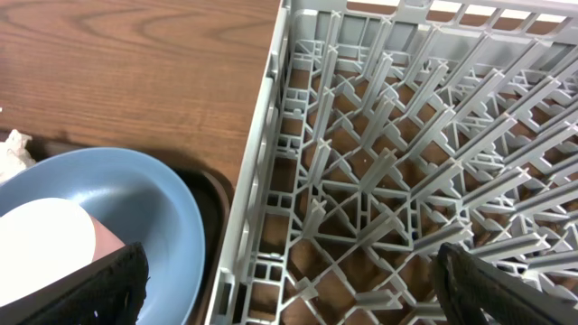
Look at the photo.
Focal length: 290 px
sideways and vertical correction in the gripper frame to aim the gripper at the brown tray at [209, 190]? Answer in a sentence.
Move 0.079 metres left and 0.080 metres down.
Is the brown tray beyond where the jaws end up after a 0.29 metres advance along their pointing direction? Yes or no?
No
